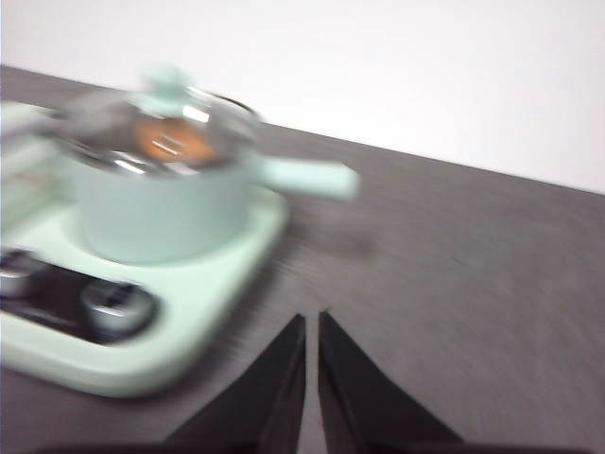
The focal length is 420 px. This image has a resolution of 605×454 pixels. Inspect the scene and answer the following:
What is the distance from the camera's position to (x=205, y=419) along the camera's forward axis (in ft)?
0.238

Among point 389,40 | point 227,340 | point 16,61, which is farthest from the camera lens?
point 16,61

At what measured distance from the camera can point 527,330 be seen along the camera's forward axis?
402mm

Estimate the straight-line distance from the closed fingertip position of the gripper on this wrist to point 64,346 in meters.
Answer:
0.206

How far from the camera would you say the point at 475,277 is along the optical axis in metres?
0.459

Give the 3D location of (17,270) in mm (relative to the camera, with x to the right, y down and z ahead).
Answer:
(-193, 30, 283)

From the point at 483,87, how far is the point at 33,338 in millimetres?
654

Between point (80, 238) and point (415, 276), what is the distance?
12.36 inches

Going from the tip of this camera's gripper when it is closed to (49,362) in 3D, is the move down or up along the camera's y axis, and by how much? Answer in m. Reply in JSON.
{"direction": "down", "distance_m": 0.052}

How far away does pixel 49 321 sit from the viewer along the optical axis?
0.272 m

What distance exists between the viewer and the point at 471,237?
52.4 cm

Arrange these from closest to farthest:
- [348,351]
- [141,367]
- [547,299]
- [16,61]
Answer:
[348,351] → [141,367] → [547,299] → [16,61]

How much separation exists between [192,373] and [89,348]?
0.082 meters

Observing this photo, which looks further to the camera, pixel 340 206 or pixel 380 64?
pixel 380 64

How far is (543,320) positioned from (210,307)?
31.9 centimetres

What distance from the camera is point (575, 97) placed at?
63.1 cm

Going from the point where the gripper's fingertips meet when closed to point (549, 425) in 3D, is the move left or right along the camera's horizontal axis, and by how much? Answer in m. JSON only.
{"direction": "right", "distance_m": 0.178}

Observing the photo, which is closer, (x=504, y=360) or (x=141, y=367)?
(x=141, y=367)

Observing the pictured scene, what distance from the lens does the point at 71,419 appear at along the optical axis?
0.911 feet

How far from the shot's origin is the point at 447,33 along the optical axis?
638 millimetres

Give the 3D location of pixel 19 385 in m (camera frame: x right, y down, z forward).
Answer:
(-0.200, 0.110, 0.293)

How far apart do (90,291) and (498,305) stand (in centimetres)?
36.5

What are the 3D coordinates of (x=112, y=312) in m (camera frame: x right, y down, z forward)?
(-0.122, 0.054, 0.264)

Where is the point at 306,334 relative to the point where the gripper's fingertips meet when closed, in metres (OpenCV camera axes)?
(-0.004, 0.063, 0.241)

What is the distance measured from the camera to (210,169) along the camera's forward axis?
0.305m

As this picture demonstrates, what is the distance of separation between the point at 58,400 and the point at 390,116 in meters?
0.606
